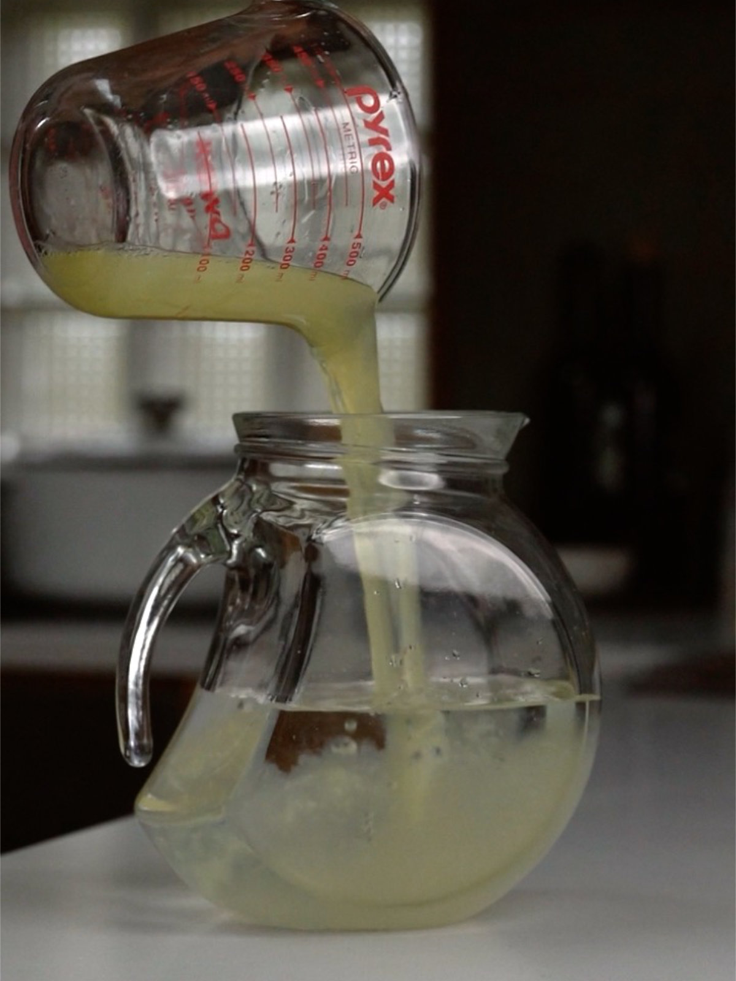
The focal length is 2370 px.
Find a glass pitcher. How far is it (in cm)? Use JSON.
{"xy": [365, 679], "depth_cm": 93.2}
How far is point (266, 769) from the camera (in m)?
0.925
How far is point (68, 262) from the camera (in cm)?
93.6
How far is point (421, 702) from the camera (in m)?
0.933
